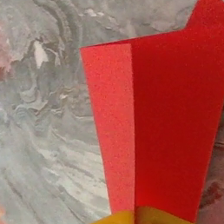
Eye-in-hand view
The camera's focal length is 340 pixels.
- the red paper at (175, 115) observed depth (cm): 9.9
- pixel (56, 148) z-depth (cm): 24.3
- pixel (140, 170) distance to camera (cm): 10.4
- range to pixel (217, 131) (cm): 11.3
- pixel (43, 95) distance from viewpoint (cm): 23.9
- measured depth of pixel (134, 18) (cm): 13.5
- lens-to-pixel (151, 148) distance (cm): 10.2
